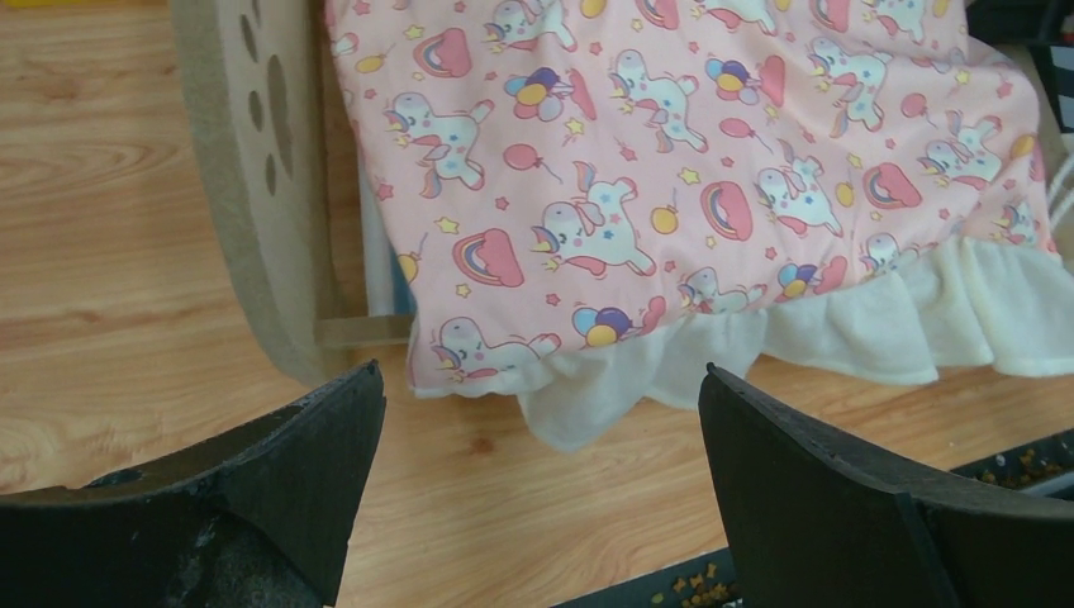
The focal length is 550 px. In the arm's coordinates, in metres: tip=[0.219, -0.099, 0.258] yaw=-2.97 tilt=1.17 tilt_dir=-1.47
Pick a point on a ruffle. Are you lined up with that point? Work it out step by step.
Ruffle: pixel (972, 309)
Spot straight below the gripper: (478, 428)
Error right in the picture ~ 0.282 m
Error up in the picture ~ 0.066 m
Picture right, in the arm's axes = (cos(yaw), sin(yaw)) = (cos(-2.97), sin(-2.97)) = (-0.985, -0.171)
Picture up, in the arm's axes = (-sin(yaw), cos(yaw)) = (0.171, -0.985)
Move = error right * picture right + error up * picture up = 0.282 * (-0.985, -0.171) + 0.066 * (0.171, -0.985) = (-0.266, -0.113) m
New position = tip + move = (0.219, -0.099) + (-0.266, -0.113) = (-0.047, -0.212) m
Distance to move = sqrt((-0.266)**2 + (-0.113)**2) = 0.289 m
Lined up (within 0.02 m)? 0.289 >= 0.02, so no
